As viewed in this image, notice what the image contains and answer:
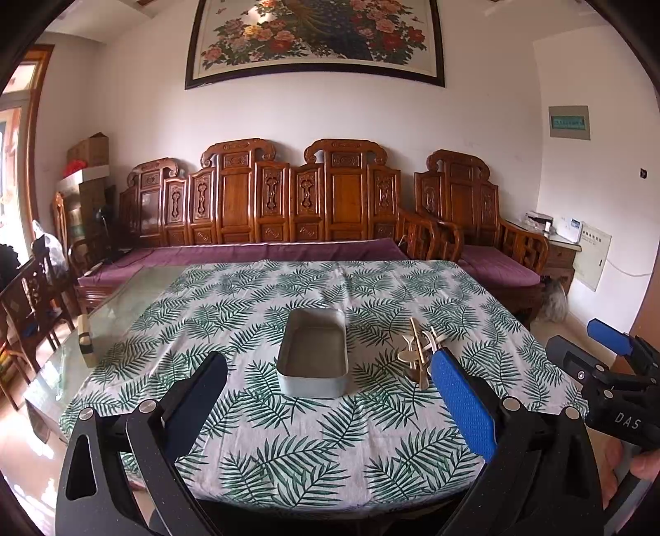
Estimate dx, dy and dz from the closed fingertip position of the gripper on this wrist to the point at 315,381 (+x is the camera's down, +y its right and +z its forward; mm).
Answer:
(125, -22, 252)

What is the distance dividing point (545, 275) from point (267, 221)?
176.8 cm

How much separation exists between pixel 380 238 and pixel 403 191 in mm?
370

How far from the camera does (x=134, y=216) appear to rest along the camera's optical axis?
1467mm

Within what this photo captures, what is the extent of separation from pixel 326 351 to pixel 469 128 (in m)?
1.844

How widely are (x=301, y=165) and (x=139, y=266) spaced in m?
1.190

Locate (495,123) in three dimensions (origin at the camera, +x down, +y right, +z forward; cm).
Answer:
(-121.2, 127.8, 136.7)

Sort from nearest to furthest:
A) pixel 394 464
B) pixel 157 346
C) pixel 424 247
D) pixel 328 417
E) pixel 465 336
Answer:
1. pixel 394 464
2. pixel 328 417
3. pixel 157 346
4. pixel 465 336
5. pixel 424 247

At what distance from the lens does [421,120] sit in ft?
4.558

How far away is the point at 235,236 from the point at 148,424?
5.295 feet

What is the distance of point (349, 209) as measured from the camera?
1.530m

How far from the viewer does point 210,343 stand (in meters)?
0.520

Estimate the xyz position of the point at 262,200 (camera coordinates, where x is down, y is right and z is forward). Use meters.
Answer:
(-0.503, -0.422, 1.500)

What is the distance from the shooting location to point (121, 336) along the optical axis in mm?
497

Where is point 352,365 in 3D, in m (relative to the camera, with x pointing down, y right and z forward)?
(0.166, 0.045, 0.480)

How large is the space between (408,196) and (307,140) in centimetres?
75.3

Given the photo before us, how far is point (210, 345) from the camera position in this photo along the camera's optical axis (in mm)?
514

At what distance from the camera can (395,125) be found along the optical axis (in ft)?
4.627

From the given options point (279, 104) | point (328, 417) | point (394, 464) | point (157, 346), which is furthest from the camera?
point (279, 104)

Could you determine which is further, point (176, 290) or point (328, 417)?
point (176, 290)

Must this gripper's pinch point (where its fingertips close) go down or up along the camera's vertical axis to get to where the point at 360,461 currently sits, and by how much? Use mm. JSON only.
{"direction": "down", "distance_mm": 223}

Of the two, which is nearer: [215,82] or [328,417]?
[328,417]

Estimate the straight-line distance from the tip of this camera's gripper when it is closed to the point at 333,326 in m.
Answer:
0.455

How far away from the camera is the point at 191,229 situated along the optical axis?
4.956 feet

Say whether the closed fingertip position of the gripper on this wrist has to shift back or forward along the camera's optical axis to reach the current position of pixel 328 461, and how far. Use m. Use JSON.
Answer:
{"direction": "forward", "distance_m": 0.164}

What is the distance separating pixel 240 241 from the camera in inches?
60.86

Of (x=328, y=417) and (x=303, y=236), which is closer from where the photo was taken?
(x=328, y=417)
